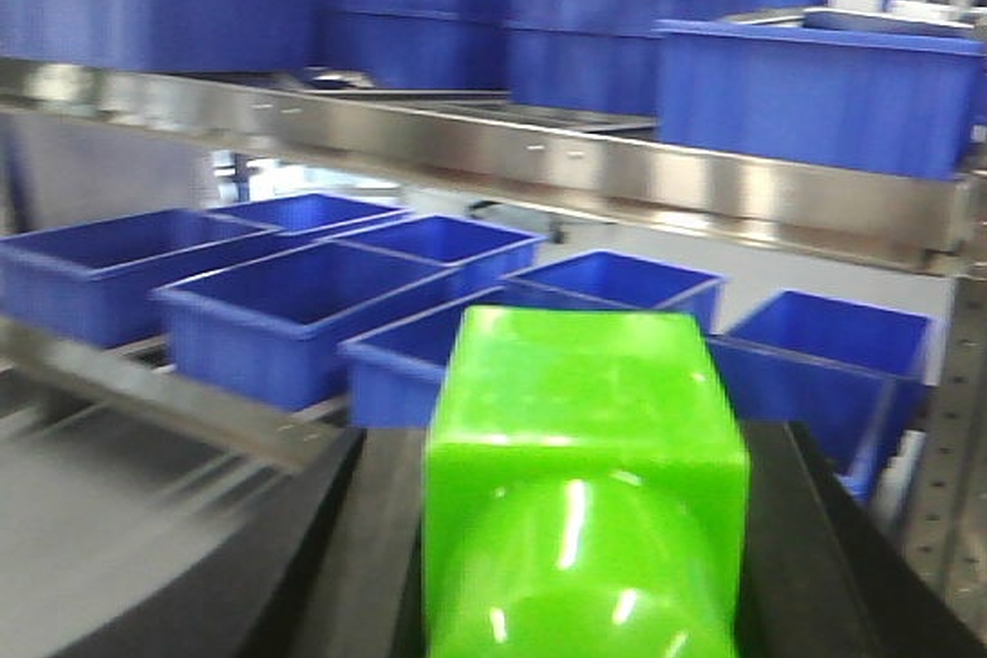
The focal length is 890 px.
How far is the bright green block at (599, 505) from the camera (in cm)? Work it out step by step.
Actual span ~ 3.2 cm
Edges: (423, 504), (747, 506)
Span in the image = sqrt((747 - 423)**2 + (506 - 504)**2) = 324 px
Depth = focal length * actual span / span in the image = 890 * 3.2 / 324 = 8.8 cm
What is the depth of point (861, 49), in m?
0.985
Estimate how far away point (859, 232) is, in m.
0.987
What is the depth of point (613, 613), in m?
0.077
